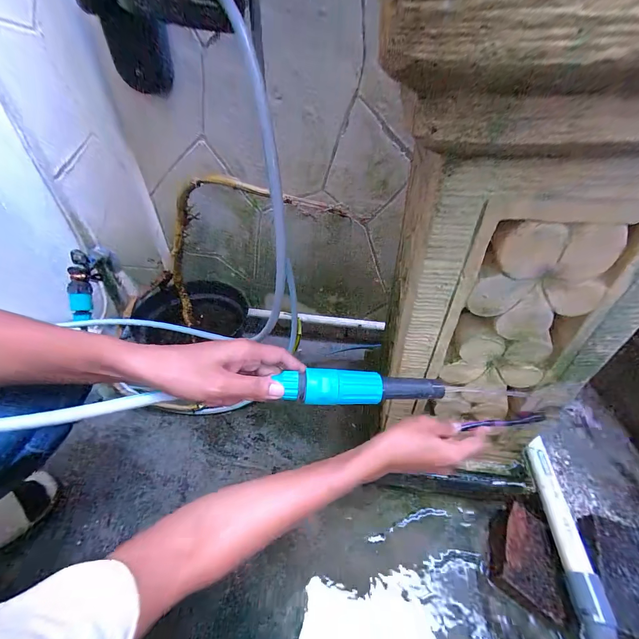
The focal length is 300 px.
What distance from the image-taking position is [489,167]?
19.6 cm

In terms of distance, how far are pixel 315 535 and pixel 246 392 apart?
1.181 ft

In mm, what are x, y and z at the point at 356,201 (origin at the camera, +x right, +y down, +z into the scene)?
(70, -222, 559)

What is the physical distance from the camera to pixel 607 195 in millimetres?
198

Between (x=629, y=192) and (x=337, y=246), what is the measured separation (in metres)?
0.44

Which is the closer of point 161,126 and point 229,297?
point 161,126

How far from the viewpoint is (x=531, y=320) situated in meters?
0.28

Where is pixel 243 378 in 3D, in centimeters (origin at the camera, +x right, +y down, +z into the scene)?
(-6.6, 5.1, 25.9)

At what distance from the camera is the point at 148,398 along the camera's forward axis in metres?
0.26

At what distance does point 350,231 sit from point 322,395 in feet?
1.26

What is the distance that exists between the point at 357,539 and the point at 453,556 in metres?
0.15

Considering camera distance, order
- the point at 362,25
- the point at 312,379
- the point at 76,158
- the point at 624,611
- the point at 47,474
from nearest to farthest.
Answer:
1. the point at 312,379
2. the point at 362,25
3. the point at 624,611
4. the point at 47,474
5. the point at 76,158

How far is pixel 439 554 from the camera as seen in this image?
18.09 inches

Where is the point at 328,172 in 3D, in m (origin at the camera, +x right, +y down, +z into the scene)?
(0.016, -0.268, 0.541)

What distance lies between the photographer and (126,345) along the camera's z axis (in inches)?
9.91

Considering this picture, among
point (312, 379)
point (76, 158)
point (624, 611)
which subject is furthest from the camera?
point (76, 158)

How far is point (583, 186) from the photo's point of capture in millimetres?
196

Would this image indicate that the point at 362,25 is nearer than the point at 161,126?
Yes

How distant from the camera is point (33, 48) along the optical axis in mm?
471

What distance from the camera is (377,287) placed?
653 millimetres

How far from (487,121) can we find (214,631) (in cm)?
61.1

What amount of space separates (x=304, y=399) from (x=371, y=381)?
0.07 metres

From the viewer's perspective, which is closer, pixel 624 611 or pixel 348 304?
pixel 624 611
